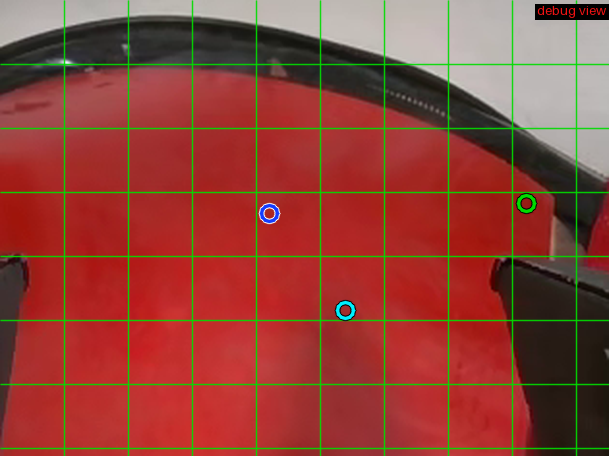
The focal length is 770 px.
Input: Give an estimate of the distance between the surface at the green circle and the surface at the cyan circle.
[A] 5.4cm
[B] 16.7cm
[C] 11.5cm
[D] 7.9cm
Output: A
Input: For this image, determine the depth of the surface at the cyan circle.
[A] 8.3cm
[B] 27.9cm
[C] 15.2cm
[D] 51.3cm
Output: C
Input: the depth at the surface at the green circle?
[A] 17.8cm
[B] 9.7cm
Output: A
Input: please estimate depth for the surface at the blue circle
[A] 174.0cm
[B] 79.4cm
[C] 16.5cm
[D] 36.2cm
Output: C
